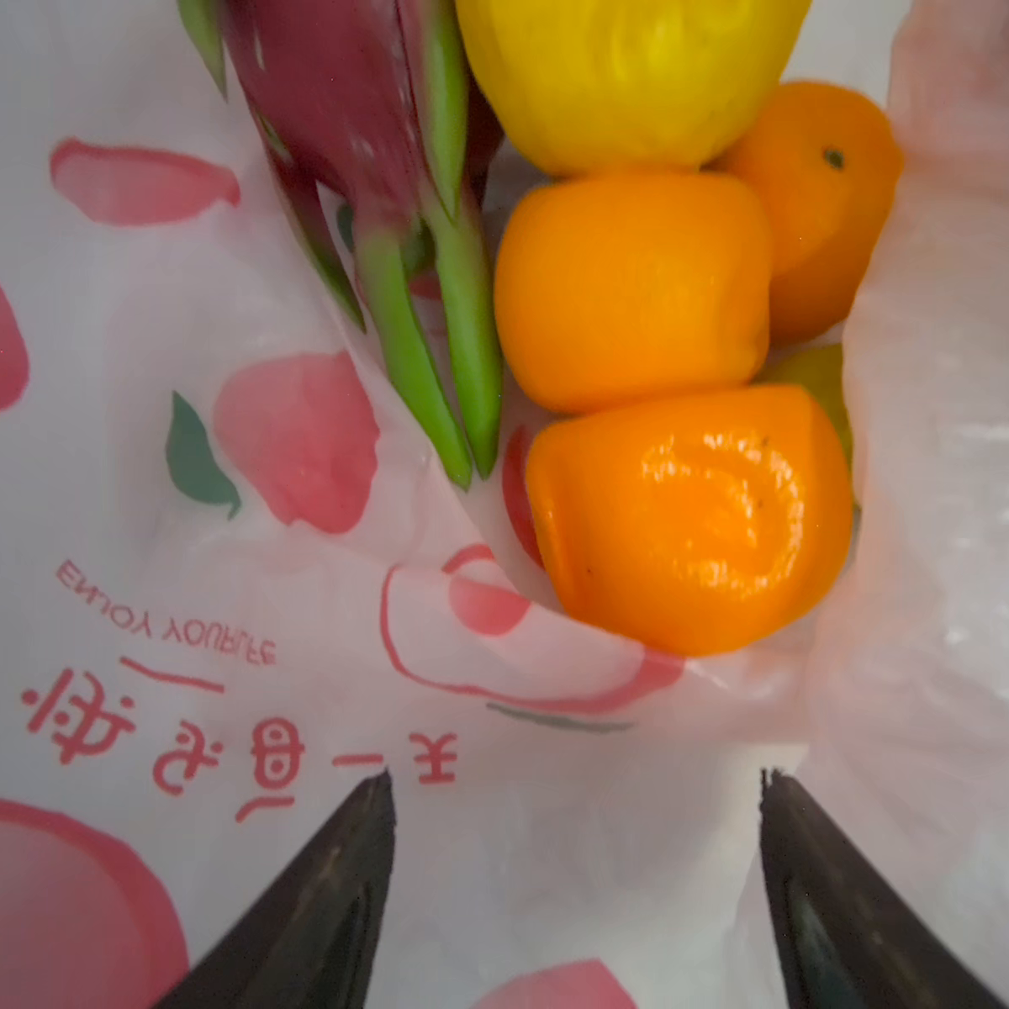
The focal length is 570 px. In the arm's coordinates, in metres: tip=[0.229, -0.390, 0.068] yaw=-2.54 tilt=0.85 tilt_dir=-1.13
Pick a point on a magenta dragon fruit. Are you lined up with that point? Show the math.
Magenta dragon fruit: pixel (339, 113)
Going straight down, the gripper lands at: (541, 782)
Gap right in the image ~ -0.056 m
Gap up in the image ~ 0.137 m
Image right, in the arm's axes = (cos(yaw), sin(yaw)) = (cos(-2.54), sin(-2.54)) = (-0.824, -0.566)
Image up, in the arm's axes = (-sin(yaw), cos(yaw)) = (0.566, -0.824)
Move = gap right * image right + gap up * image up = -0.056 * (-0.824, -0.566) + 0.137 * (0.566, -0.824) = (0.124, -0.081) m
Target = tip + move = (0.229, -0.390) + (0.124, -0.081) = (0.353, -0.471) m
Length of the move = sqrt(0.124**2 + (-0.081)**2) = 0.148 m
Lined up (within 0.02 m)? 0.148 >= 0.02, so no
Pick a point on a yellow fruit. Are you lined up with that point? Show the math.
Yellow fruit: pixel (616, 79)
Going straight down, the gripper lands at: (541, 782)
Gap right in the image ~ 0.000 m
Gap up in the image ~ 0.115 m
Image right, in the arm's axes = (cos(yaw), sin(yaw)) = (cos(-2.54), sin(-2.54)) = (-0.824, -0.566)
Image up, in the arm's axes = (-sin(yaw), cos(yaw)) = (0.566, -0.824)
Move = gap right * image right + gap up * image up = 0.000 * (-0.824, -0.566) + 0.115 * (0.566, -0.824) = (0.065, -0.095) m
Target = tip + move = (0.229, -0.390) + (0.065, -0.095) = (0.294, -0.485) m
Length of the move = sqrt(0.065**2 + (-0.095)**2) = 0.115 m
Lined up (within 0.02 m)? 0.115 >= 0.02, so no
